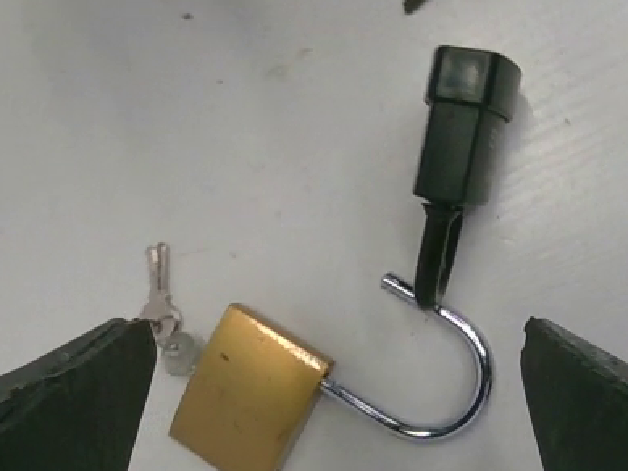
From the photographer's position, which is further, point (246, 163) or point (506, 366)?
point (246, 163)

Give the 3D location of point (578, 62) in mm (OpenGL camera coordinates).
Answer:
(99, 65, -234)

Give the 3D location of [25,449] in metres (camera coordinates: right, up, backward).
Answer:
(-0.042, -0.031, -0.092)

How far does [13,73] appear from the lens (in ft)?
1.067

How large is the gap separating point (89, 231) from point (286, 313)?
0.109 meters

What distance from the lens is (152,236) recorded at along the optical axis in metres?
0.296

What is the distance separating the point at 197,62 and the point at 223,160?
47 mm

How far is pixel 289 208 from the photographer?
0.273 m

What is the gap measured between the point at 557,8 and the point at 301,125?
0.110 m

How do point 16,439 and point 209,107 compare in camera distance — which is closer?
point 16,439

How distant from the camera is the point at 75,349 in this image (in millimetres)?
120

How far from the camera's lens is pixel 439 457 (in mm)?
248

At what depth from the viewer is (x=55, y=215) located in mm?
315

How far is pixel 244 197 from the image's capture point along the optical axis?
28.0 cm

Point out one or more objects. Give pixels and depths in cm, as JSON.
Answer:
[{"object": "small silver key", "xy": [155, 289], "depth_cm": 29.3}, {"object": "brass padlock", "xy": [249, 399], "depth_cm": 25.9}]

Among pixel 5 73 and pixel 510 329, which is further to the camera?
pixel 5 73

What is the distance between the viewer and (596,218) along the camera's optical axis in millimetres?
231

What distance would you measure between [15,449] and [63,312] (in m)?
0.237
